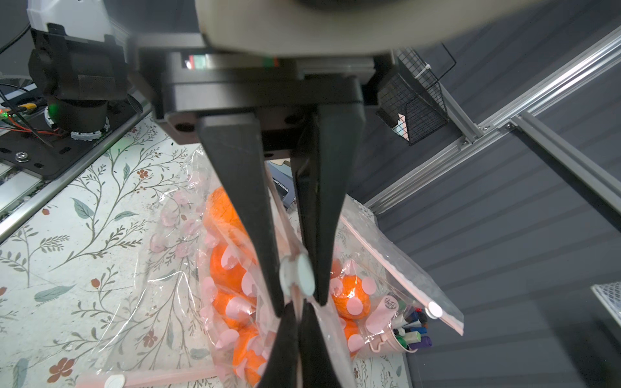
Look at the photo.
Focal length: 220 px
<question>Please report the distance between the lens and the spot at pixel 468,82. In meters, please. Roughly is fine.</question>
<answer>About 0.54 m.</answer>
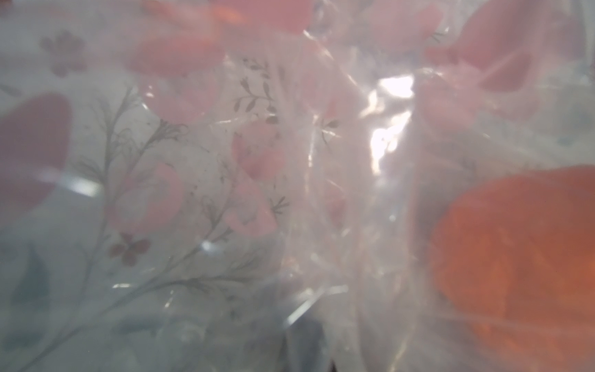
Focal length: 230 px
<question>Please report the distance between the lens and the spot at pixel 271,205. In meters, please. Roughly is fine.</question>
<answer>About 0.10 m.</answer>
